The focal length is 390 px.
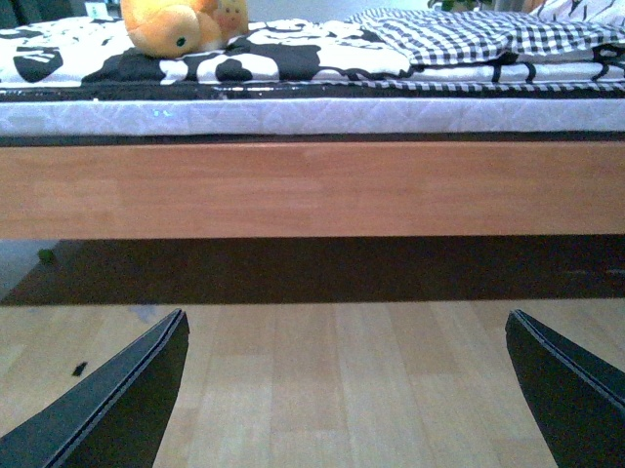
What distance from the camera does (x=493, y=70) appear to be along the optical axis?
0.65m

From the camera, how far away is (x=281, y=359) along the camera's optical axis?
2.577 feet

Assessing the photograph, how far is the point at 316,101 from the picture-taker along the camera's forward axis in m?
0.61

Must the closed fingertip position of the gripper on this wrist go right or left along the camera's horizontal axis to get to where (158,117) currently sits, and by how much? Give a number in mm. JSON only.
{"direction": "left", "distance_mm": 250}

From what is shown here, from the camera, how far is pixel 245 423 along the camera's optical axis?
0.67 meters

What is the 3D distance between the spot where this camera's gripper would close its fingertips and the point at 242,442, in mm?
634

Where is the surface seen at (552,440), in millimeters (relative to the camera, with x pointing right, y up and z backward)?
(53, -45, -84)

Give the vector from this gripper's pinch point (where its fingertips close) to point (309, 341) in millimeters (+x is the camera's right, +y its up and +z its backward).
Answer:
(-14, -200, -727)

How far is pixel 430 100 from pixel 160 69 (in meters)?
0.45

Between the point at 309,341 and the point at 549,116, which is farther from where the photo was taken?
the point at 309,341

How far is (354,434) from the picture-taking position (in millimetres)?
646

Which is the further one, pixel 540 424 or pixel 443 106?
pixel 443 106

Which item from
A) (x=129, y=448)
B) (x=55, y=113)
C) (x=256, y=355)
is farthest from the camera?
(x=256, y=355)

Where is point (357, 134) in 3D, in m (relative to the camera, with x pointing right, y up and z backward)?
(0.075, 0.170, -0.636)

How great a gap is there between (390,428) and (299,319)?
31.0 cm

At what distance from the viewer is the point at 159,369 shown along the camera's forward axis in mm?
84

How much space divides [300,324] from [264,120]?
0.46m

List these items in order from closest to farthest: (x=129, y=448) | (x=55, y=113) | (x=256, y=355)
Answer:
(x=129, y=448) → (x=55, y=113) → (x=256, y=355)

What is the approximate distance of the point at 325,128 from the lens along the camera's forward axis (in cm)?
62.8

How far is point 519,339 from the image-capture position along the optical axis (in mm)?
95

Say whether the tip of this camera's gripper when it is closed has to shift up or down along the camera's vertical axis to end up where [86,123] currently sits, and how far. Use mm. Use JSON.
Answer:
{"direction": "up", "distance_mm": 206}

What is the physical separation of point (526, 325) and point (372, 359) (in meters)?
0.73

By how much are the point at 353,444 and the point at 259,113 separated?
1.825ft

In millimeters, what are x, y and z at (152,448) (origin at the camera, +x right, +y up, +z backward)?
(-35, -46, -84)

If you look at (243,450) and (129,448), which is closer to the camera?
(129,448)

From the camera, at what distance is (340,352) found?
0.80m

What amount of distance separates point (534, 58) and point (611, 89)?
5.24 inches
